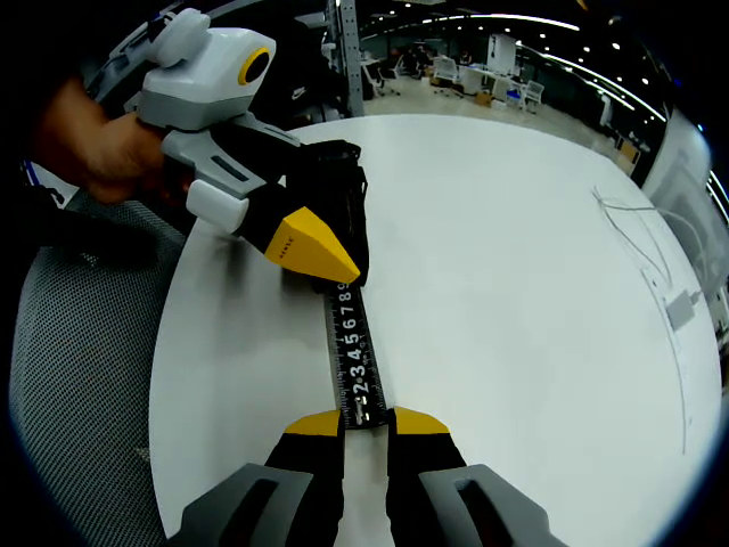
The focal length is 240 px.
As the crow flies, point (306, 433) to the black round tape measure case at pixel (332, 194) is 12.6cm.
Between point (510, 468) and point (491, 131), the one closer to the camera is point (510, 468).
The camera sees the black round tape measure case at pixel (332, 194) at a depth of 13.6cm.
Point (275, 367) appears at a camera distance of 14.3cm.
